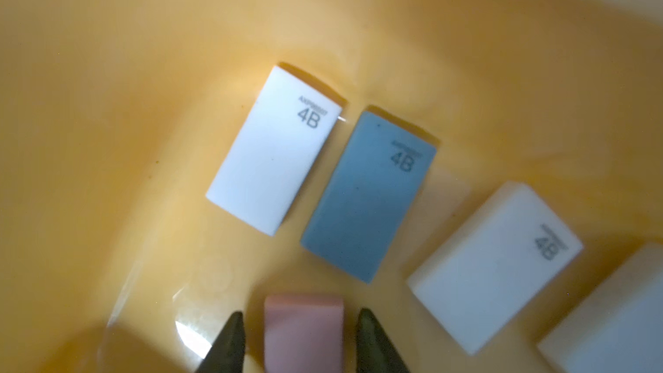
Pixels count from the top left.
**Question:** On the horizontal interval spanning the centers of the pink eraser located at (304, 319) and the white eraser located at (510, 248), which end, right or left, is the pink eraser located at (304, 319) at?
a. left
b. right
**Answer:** a. left

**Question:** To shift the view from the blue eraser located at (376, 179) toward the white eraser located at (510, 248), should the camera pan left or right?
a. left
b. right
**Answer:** b. right

